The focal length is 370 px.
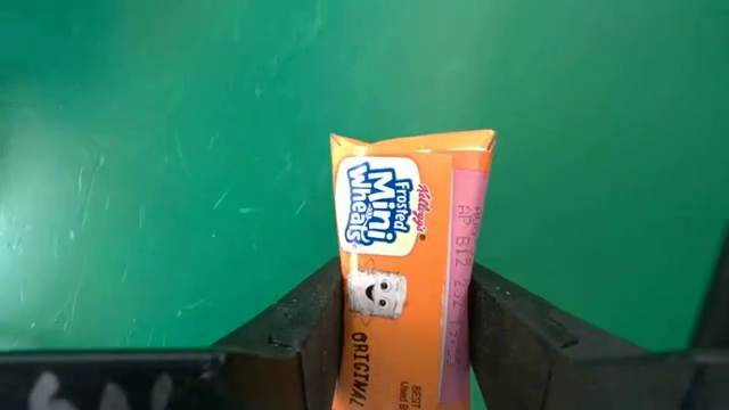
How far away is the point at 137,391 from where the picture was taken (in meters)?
0.036

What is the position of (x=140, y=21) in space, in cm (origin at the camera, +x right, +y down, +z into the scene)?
(-13.6, -11.2, 21.8)

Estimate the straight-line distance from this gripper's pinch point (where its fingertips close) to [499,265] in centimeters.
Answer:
12.4

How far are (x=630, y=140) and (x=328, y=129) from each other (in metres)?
0.171

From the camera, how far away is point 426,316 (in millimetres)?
85

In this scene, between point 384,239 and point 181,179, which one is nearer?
point 384,239

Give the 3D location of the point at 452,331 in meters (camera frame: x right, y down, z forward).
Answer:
(0.020, 0.029, 0.086)

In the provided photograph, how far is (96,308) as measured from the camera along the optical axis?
22.8 centimetres

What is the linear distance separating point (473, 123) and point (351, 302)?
0.154 meters

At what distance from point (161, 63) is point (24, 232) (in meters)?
0.137

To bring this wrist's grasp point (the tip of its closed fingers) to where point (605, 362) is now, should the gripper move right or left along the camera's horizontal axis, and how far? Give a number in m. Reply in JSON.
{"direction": "right", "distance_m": 0.021}

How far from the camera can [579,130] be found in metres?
0.207

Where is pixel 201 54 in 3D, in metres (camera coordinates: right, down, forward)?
(-0.099, -0.092, 0.217)

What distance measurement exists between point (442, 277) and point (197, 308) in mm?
190

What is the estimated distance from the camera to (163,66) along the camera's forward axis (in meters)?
0.219

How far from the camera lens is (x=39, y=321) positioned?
231 mm

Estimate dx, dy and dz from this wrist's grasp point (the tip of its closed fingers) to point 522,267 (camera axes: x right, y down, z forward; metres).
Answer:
(0.079, 0.015, 0.103)

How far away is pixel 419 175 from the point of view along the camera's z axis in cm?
8.4

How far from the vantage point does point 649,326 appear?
0.210 metres

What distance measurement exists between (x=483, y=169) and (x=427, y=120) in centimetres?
13.2

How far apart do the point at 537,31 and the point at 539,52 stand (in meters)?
0.012

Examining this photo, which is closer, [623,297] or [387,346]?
[387,346]

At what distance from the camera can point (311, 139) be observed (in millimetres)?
216

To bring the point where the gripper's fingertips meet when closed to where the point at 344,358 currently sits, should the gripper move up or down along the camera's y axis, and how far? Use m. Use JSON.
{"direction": "down", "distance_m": 0.017}
